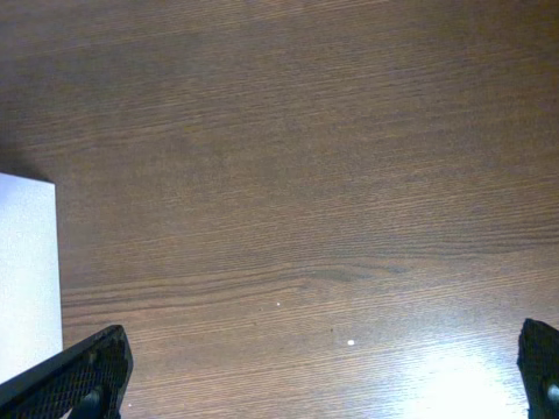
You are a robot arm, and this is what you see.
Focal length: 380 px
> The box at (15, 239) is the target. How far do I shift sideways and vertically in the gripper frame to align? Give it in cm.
24.6 to the left, 8.1 down
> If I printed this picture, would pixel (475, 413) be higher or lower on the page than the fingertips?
lower
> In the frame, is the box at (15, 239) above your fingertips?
yes
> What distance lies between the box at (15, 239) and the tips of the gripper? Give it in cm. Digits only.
32.5
